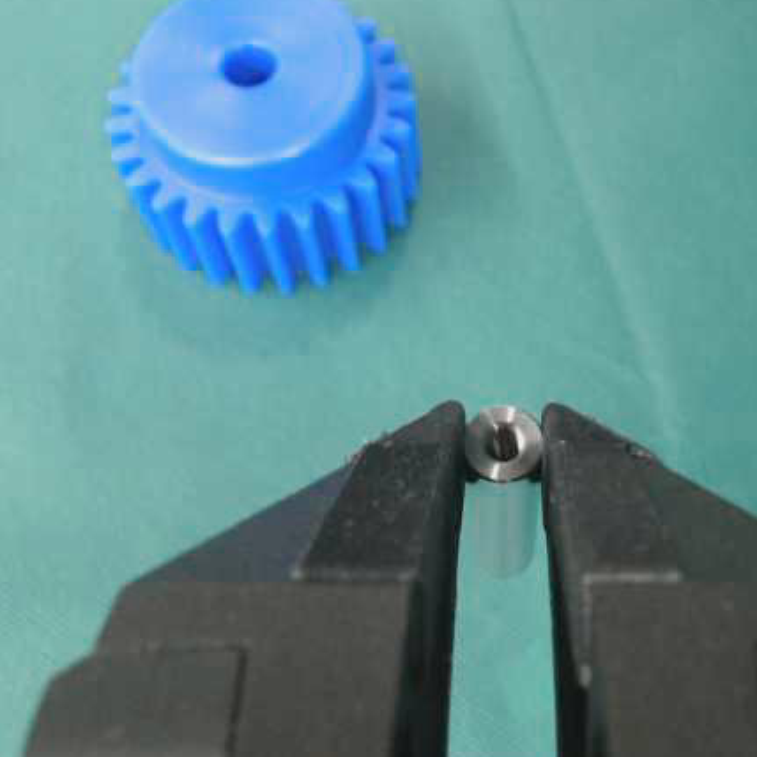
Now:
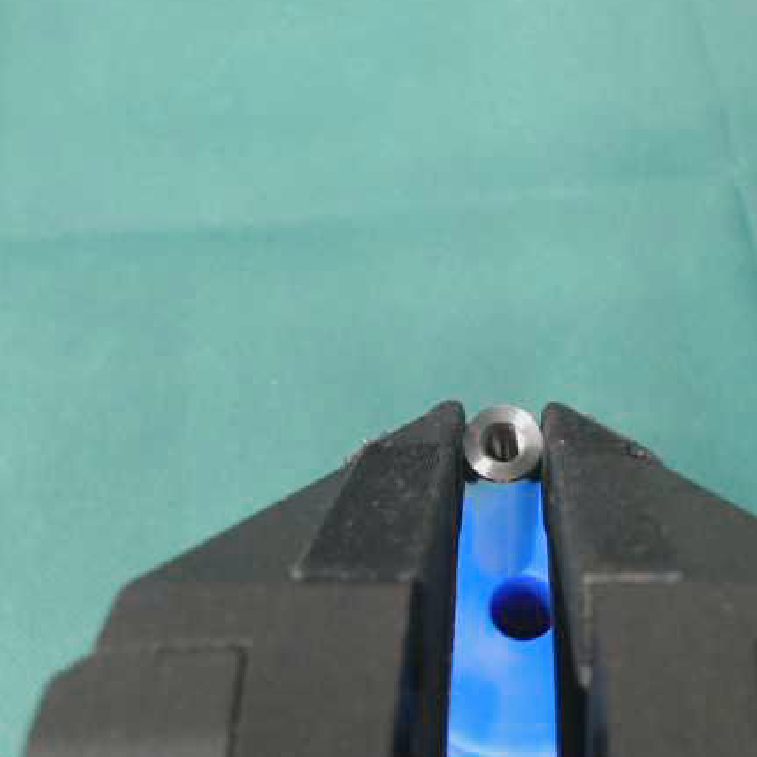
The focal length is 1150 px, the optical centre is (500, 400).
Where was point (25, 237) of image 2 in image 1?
out of view
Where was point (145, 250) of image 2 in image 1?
out of view
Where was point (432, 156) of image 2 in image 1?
out of view
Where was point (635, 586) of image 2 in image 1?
on the gripper
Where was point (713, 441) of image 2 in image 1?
[437, 4]
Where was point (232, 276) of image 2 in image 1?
out of view
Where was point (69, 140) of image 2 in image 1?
out of view
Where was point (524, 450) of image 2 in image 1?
moved
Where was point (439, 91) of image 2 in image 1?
out of view
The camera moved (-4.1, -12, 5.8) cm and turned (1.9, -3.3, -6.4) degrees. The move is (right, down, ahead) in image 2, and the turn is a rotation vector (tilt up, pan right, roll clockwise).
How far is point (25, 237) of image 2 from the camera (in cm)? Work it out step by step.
Match in image 1: out of view, so can't triangulate
Estimated depth: about 32.4 cm
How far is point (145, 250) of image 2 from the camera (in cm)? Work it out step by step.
Match in image 1: out of view, so can't triangulate
Estimated depth: about 32.2 cm
